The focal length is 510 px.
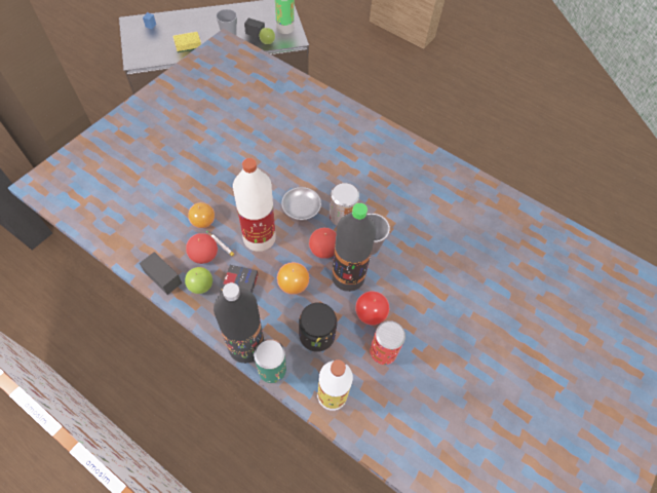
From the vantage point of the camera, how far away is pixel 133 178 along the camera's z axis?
146.0 centimetres

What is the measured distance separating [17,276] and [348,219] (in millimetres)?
1817

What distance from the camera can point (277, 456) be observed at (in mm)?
1911

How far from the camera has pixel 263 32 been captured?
2.019 metres

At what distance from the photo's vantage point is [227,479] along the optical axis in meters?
1.864

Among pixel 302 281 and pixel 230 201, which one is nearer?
pixel 302 281

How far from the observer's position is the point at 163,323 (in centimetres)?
215.4

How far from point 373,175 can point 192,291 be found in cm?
62.0

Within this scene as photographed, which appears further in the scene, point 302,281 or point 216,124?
point 216,124

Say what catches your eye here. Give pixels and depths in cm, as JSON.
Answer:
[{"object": "can", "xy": [387, 342], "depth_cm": 111.8}, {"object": "box", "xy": [160, 273], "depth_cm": 125.7}, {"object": "bottle", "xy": [238, 321], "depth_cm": 99.8}]

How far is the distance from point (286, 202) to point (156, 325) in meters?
1.046

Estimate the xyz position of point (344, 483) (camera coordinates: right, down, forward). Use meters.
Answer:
(0.059, 0.872, 1.875)

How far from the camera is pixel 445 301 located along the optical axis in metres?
1.309

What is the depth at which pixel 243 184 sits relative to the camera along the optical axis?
3.739ft

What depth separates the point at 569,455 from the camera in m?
1.133

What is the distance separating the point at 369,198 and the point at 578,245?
595 mm

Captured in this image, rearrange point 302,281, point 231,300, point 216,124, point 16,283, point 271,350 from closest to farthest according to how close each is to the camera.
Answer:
point 231,300
point 271,350
point 302,281
point 216,124
point 16,283

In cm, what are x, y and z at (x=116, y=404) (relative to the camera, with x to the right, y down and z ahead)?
(-82.5, 61.3, 197.9)
